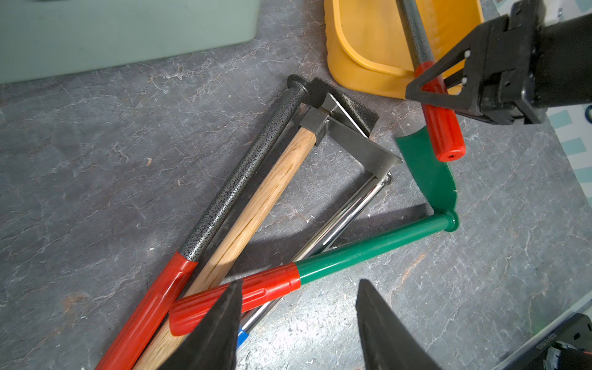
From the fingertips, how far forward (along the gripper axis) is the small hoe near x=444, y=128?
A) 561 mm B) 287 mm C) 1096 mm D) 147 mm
D
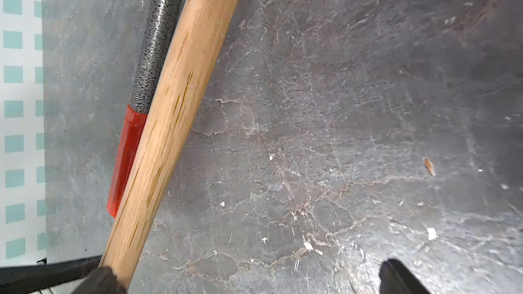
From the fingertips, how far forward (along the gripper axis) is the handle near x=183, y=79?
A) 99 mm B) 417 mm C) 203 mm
A
